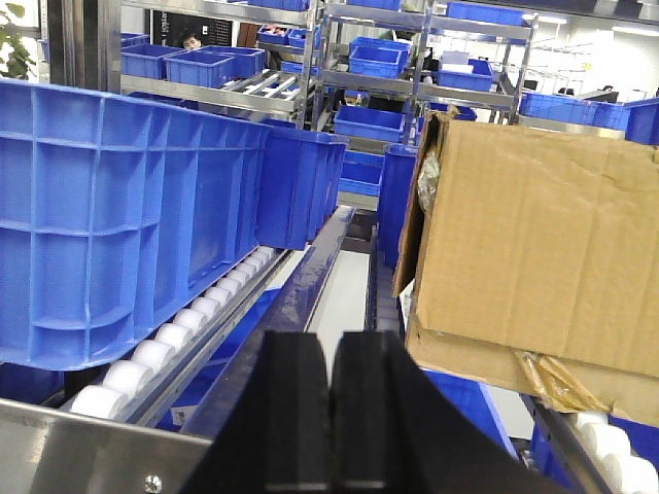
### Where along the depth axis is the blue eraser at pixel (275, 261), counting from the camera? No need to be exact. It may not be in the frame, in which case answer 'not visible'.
not visible

### From the camera, how far is the spot at pixel (118, 235)? No need to be exact.
approx. 13 inches

### Does the photo show a blue bin? True or false?
true

### From this vantage point, how far off is the spot at pixel (109, 348)? No need to be exact.
approx. 13 inches

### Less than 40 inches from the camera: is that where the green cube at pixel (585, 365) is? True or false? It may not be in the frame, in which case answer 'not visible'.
not visible

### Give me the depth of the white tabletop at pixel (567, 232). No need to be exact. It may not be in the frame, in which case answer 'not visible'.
not visible

